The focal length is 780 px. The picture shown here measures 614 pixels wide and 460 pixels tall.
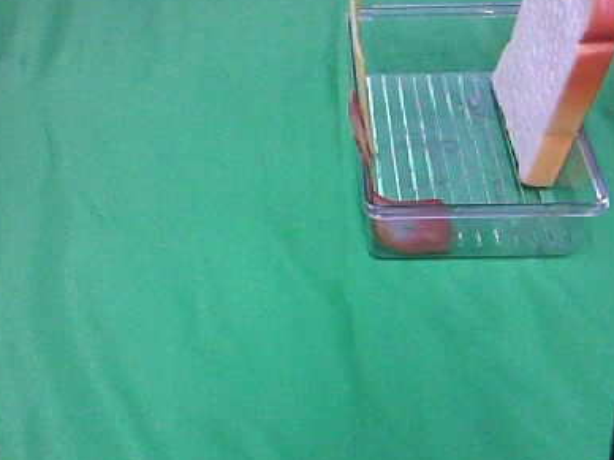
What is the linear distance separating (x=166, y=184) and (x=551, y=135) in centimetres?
23.7

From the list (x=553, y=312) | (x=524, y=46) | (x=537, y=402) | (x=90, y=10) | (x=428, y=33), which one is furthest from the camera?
(x=90, y=10)

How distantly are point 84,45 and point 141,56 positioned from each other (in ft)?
0.151

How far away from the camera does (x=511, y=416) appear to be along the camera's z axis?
39.4cm

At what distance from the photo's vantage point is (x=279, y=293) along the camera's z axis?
443 mm

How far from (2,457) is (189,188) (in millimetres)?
195

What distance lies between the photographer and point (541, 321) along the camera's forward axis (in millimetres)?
433

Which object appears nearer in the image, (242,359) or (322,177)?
(242,359)

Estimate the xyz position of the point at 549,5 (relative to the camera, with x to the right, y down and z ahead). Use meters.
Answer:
(0.142, -0.131, 0.463)

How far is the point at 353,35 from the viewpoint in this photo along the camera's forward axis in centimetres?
52.5

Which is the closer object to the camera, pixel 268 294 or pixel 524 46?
pixel 268 294

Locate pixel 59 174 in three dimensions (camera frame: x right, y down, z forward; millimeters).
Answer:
(-159, -36, 503)

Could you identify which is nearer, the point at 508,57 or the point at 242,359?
the point at 242,359

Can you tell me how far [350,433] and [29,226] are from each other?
0.764ft

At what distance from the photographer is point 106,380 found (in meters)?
0.405

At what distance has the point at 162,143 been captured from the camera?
523 millimetres

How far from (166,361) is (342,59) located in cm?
28.0

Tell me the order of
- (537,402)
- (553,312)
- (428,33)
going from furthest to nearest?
1. (428,33)
2. (553,312)
3. (537,402)

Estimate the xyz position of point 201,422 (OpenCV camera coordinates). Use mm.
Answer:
(-53, 97, 390)

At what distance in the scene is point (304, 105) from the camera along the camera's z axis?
0.549 meters

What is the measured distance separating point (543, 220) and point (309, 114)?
0.181m

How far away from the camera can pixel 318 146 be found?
52.3cm

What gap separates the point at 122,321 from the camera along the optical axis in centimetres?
42.9
